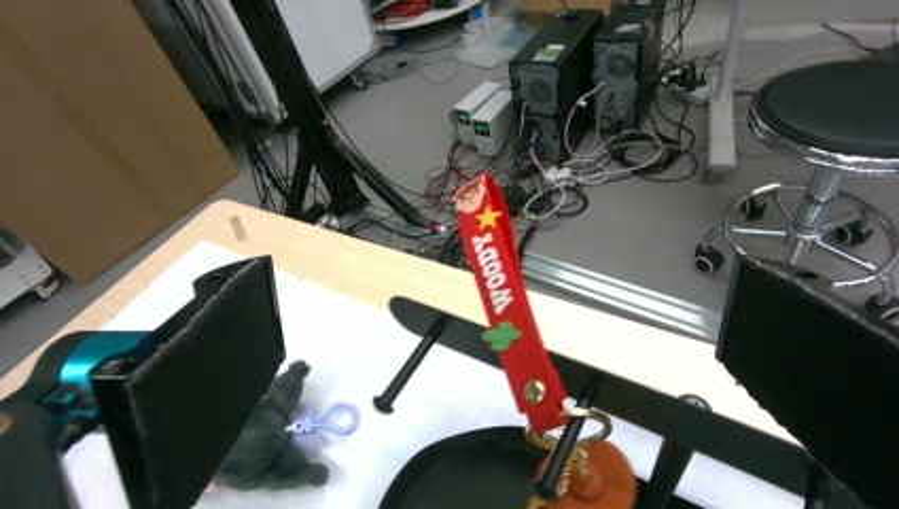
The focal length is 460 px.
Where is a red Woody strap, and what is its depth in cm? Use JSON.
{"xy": [482, 213], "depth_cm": 18.0}
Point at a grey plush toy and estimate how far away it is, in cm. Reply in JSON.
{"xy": [266, 461], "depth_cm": 31.9}
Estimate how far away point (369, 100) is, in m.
2.182
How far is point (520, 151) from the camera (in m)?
1.540
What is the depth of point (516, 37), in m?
2.292
